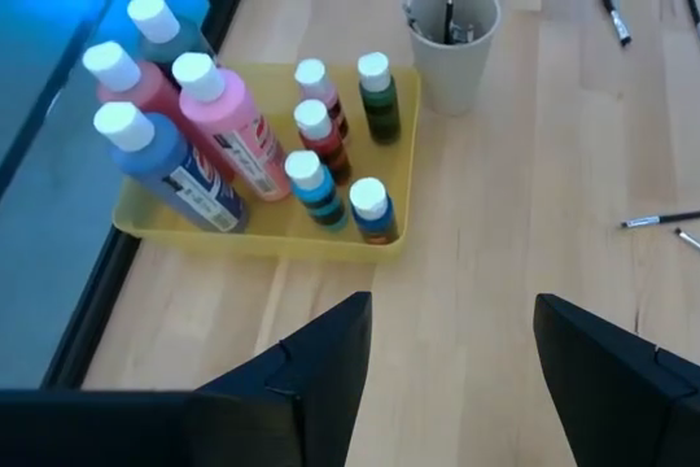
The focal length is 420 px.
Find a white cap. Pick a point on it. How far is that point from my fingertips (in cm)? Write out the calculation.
Where the fingertips would meet: pixel (452, 311), depth ~ 11.0 cm
White cap: pixel (122, 123), depth ~ 27.2 cm
Forward = object depth - fingertip depth = 27.2 - 11.0 = 16.2 cm
Right of the fingertips ~ -20.1 cm
Down from the fingertips ~ -9.4 cm
Total distance = sqrt(forward**2 + right**2 + down**2) = sqrt(16.2**2 + (-20.1)**2 + (-9.4)**2) = 27.5 cm
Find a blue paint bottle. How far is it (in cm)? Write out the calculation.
Location: (154, 155)
Opposite edges: (151, 189), (192, 148)
Span in the image = sqrt((192 - 151)**2 + (189 - 148)**2) = 58 px
Real span ~ 4.3 cm
Distance = focal length * real span / span in the image = 420 * 4.3 / 58 = 31.1 cm
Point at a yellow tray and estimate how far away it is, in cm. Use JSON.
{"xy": [296, 240], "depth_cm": 34.6}
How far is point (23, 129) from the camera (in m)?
1.542
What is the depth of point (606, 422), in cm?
7.4
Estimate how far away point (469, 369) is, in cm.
36.0
